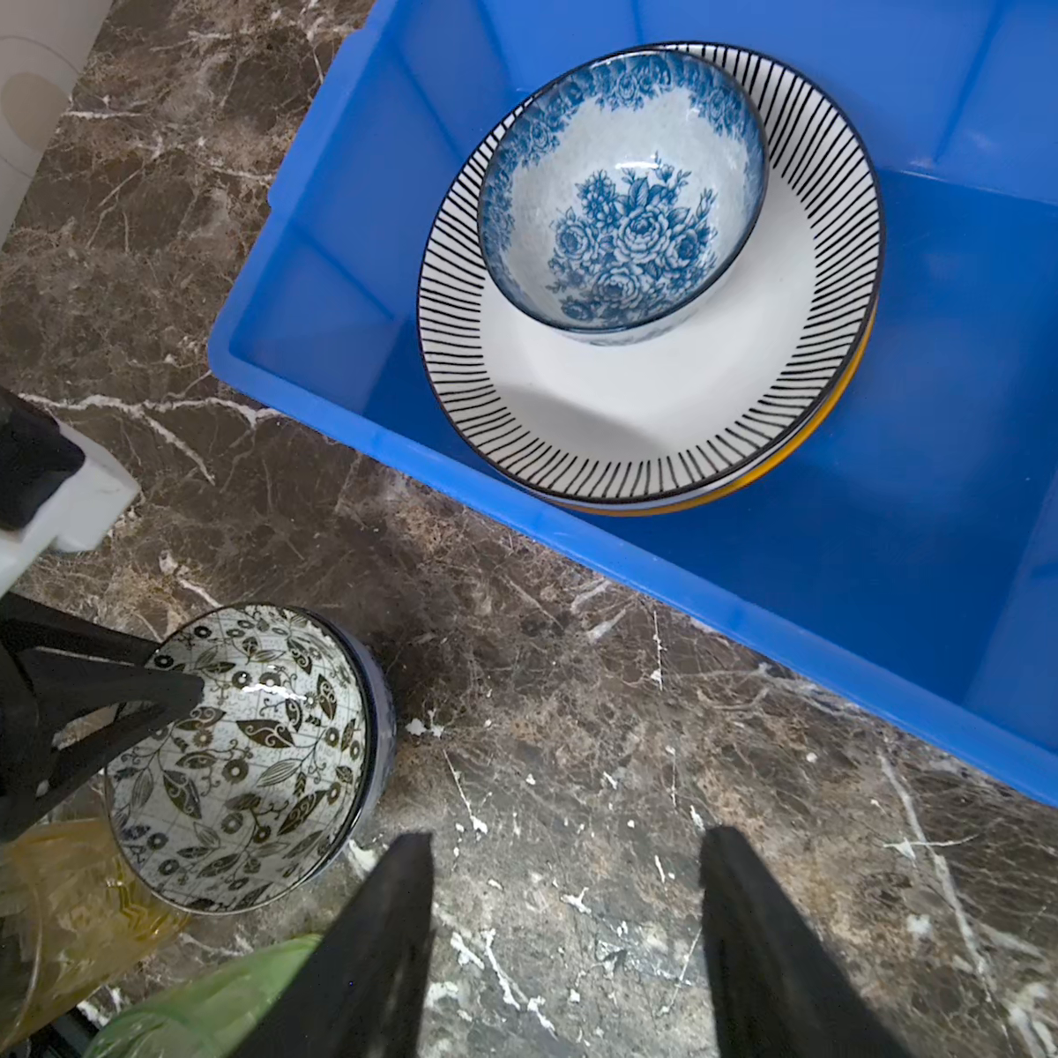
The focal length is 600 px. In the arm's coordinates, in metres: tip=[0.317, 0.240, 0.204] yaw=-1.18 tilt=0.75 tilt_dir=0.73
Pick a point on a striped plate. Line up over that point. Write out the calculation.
Striped plate: at (647, 428)
Spot straight below the gripper: (682, 736)
Error right in the picture ≈ -0.006 m
Error up in the picture ≈ 0.127 m
Picture right, in the arm's axes = (cos(yaw), sin(yaw)) = (cos(-1.18), sin(-1.18)) = (0.381, -0.925)
Picture up, in the arm's axes = (-sin(yaw), cos(yaw)) = (0.925, 0.381)
Move = error right × picture right + error up × picture up = -0.006 × (0.381, -0.925) + 0.127 × (0.925, 0.381) = (0.115, 0.054) m
Target = tip + move = (0.317, 0.240) + (0.115, 0.054) = (0.432, 0.294) m
Length of the move = √(0.115² + 0.054²) = 0.127 m
Lined up before the move (within 0.02 m)? 0.127 ≥ 0.02, so no
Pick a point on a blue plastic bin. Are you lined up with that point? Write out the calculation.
Blue plastic bin: at (982, 560)
Spot straight below the gripper: (682, 736)
Error right in the picture ≈ 0.128 m
Error up in the picture ≈ 0.069 m
Picture right, in the arm's axes = (cos(yaw), sin(yaw)) = (cos(-1.18), sin(-1.18)) = (0.381, -0.925)
Picture up, in the arm's axes = (-sin(yaw), cos(yaw)) = (0.925, 0.381)
Move = error right × picture right + error up × picture up = 0.128 × (0.381, -0.925) + 0.069 × (0.925, 0.381) = (0.113, -0.092) m
Target = tip + move = (0.317, 0.240) + (0.113, -0.092) = (0.430, 0.148) m
Length of the move = √(0.113² + (-0.092)²) = 0.146 m
Lined up (within 0.02 m)? 0.146 ≥ 0.02, so no
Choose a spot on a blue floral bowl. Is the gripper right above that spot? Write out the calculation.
Blue floral bowl: at (623, 189)
Spot straight below the gripper: (682, 736)
Error right in the picture ≈ -0.012 m
Error up in the picture ≈ 0.234 m
Picture right, in the arm's axes = (cos(yaw), sin(yaw)) = (cos(-1.18), sin(-1.18)) = (0.381, -0.925)
Picture up, in the arm's axes = (-sin(yaw), cos(yaw)) = (0.925, 0.381)
Move = error right × picture right + error up × picture up = -0.012 × (0.381, -0.925) + 0.234 × (0.925, 0.381) = (0.212, 0.100) m
Target = tip + move = (0.317, 0.240) + (0.212, 0.100) = (0.529, 0.340) m
Length of the move = √(0.212² + 0.100²) = 0.234 m
Lined up (within 0.02 m)? 0.234 ≥ 0.02, so no
